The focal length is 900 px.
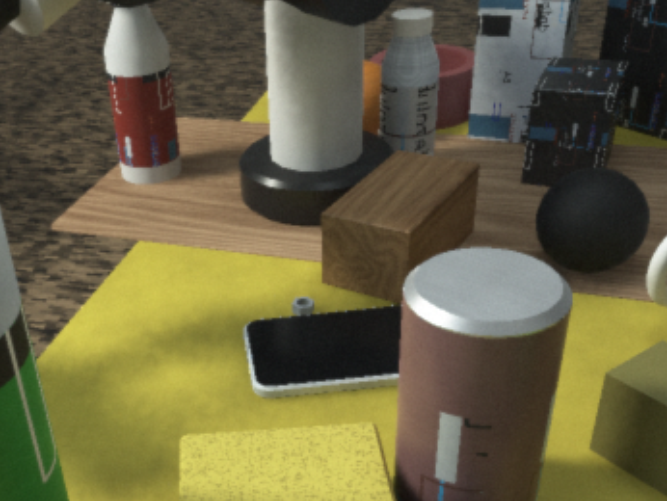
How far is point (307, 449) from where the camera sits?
417 mm

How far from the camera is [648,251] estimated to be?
64.9cm

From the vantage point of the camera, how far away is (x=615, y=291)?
604 millimetres

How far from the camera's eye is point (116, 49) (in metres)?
0.714

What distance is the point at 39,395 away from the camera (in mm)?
332

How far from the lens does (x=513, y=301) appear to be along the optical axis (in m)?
0.369

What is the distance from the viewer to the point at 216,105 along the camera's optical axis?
9.472 ft

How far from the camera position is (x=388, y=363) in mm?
525

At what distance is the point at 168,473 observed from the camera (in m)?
0.453

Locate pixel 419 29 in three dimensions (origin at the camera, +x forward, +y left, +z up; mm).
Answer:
(717, -60, 162)
